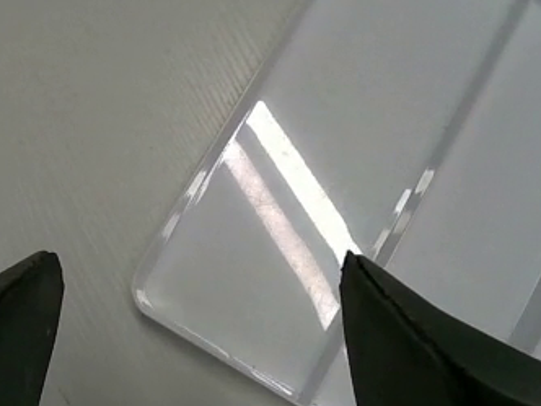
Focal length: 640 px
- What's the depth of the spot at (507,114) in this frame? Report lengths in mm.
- 358 mm
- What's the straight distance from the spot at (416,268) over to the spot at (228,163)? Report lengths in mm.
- 114 mm
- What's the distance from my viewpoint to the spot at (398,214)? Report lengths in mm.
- 347 mm
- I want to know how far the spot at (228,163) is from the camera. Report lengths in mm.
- 345 mm
